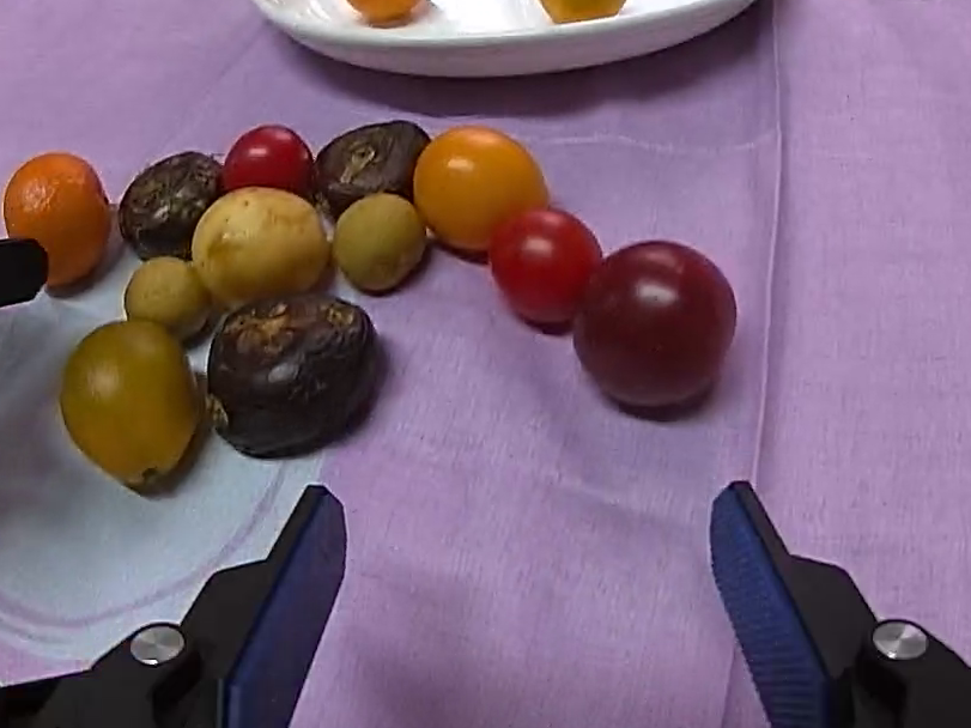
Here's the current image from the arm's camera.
Would pulling the yellow-orange tomato located at (479, 180) toward the dark brown round fruit located at (292, 364) mean dragging it to the left in the image?
Answer:
yes
With columns numbered from the right edge, is the column shift that would bring the dark brown round fruit located at (292, 364) to the centre negative or positive?
Answer:
negative
After turning this image 90 degrees to the left, is the dark red tomato located at (659, 310) in the bottom or top half?
Answer:
top
